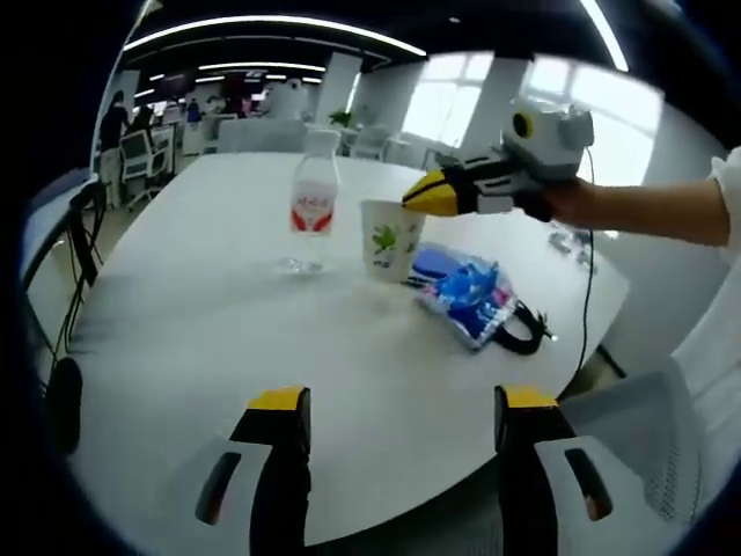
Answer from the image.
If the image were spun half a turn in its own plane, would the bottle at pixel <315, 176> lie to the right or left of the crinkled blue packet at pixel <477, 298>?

right

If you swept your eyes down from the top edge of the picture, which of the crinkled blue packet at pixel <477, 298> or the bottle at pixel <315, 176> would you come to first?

the bottle

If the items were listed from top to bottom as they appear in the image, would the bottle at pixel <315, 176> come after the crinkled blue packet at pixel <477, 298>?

no

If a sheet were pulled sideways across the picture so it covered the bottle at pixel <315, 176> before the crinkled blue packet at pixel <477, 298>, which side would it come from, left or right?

left

